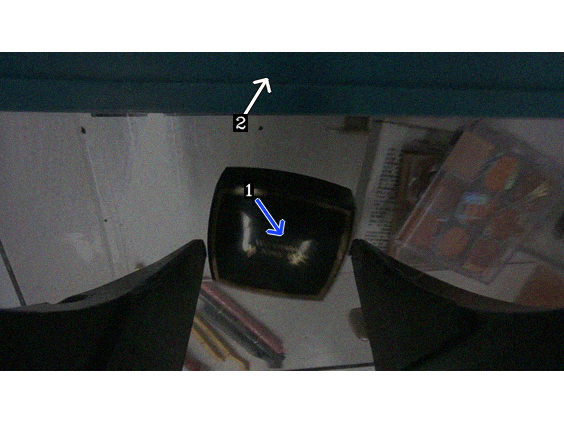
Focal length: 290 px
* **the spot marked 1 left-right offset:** 0.2 centimeters right.
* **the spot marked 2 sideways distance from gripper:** 0.2 centimeters left.
